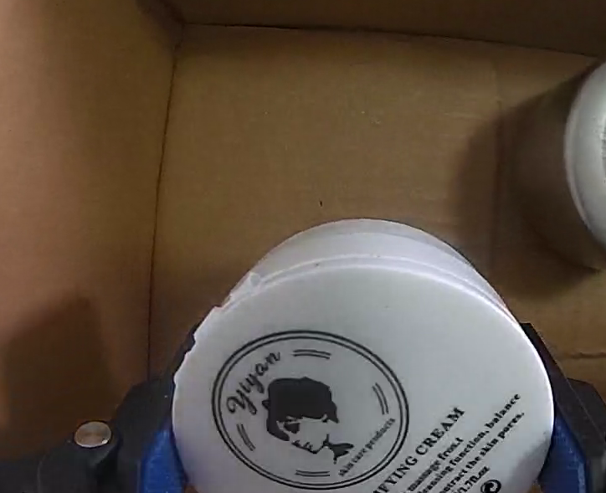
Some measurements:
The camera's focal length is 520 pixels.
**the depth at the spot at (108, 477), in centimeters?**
7.5 centimeters

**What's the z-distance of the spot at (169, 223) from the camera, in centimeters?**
18.1 centimeters

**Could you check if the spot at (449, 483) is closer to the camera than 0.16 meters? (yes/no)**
yes

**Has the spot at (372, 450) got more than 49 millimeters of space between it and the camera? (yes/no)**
yes

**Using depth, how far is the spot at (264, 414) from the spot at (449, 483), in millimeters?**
35 millimeters

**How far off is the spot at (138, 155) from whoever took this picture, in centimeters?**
16.1 centimeters

